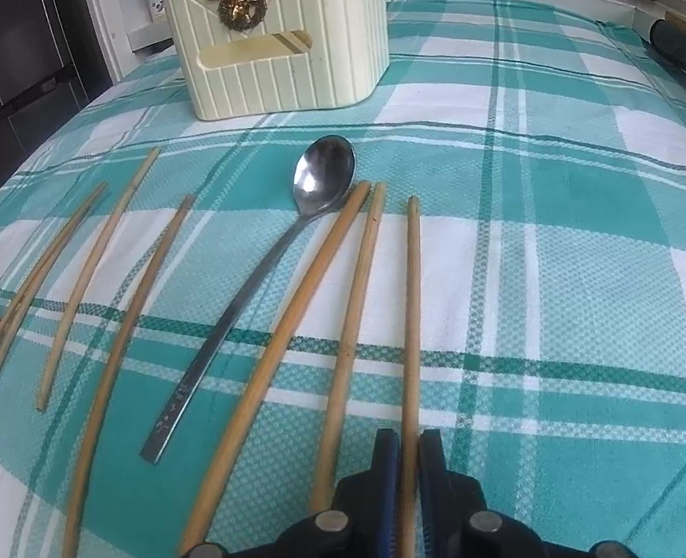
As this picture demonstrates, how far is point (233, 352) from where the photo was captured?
154 millimetres

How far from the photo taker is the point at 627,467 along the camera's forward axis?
0.096m

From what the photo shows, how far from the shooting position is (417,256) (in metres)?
0.172

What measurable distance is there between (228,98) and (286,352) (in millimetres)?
240

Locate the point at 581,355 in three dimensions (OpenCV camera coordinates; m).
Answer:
(0.086, 0.026, 0.127)

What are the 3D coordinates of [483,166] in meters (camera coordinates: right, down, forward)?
(0.076, -0.065, 0.213)

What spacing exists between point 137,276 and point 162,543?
13.3 centimetres

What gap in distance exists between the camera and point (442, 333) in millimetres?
145

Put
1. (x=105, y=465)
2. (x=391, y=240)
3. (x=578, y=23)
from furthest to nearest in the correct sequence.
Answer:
(x=578, y=23), (x=391, y=240), (x=105, y=465)

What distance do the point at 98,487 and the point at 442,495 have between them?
13.0cm

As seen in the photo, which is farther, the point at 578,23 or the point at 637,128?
the point at 578,23

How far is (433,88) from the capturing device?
297 mm

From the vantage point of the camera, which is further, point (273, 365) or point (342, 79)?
point (342, 79)

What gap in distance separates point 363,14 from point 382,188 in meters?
0.154

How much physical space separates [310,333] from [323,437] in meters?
0.043

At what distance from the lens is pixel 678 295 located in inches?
5.31

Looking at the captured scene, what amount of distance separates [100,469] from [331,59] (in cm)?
27.4

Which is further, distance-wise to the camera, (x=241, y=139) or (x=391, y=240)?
(x=241, y=139)

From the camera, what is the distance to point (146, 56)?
0.770 m

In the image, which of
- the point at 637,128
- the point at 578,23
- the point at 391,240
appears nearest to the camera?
the point at 391,240

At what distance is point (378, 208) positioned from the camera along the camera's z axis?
0.190m

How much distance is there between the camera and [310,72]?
269mm

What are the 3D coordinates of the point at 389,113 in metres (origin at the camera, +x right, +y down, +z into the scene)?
(0.029, -0.118, 0.272)
